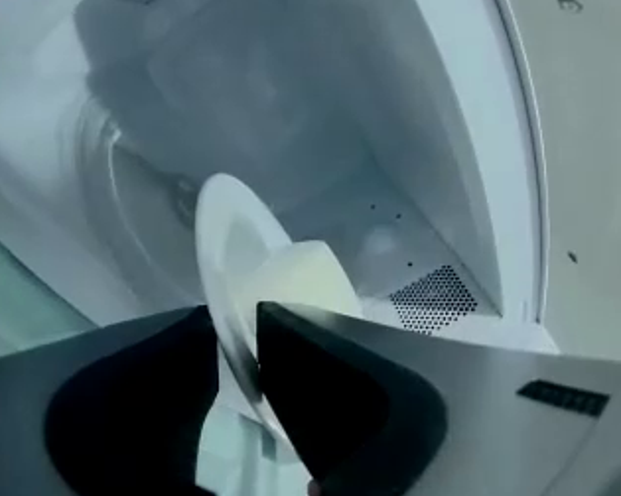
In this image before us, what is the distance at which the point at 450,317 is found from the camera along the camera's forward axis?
23.2cm

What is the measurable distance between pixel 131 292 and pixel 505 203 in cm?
19.2

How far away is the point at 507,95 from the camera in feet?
0.336

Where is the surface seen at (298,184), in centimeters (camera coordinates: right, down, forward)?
(-1.4, -8.6, 39.9)

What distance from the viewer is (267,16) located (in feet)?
0.826

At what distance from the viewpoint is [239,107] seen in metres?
0.317

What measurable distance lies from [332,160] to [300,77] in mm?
118

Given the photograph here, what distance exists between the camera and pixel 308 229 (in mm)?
371

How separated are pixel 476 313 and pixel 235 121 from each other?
1.015ft

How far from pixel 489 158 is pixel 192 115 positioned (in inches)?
12.12

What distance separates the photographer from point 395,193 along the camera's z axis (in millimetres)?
338

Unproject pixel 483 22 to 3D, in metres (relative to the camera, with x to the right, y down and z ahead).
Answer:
(0.066, -0.072, 0.081)

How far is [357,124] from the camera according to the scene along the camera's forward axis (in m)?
0.352

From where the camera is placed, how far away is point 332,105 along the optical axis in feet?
1.102

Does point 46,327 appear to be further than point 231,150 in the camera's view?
No

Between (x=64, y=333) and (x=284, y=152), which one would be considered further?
(x=284, y=152)

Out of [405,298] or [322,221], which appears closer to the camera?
[405,298]
